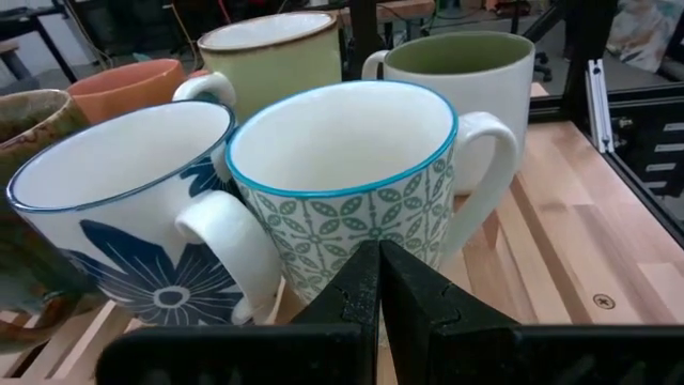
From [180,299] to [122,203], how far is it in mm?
48

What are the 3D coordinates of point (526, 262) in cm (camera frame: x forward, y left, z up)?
(19.5, -10.3, -3.8)

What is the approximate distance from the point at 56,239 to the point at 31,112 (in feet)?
0.464

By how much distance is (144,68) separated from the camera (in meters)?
0.297

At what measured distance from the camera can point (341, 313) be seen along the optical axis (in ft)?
0.203

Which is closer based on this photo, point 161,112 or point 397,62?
point 161,112

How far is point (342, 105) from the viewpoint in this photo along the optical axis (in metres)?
0.168

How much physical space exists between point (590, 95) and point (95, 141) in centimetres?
68.1

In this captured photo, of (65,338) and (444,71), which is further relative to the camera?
(444,71)

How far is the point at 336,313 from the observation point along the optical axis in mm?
62

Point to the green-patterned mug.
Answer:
(354, 183)

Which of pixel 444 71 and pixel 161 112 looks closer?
pixel 161 112

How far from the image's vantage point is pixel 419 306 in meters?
0.065

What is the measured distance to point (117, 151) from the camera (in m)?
0.154

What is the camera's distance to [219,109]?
0.157 meters

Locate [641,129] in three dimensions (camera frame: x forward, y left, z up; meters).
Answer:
(0.613, -0.533, 0.118)

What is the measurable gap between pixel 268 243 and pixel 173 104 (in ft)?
0.307

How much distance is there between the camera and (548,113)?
0.639 metres
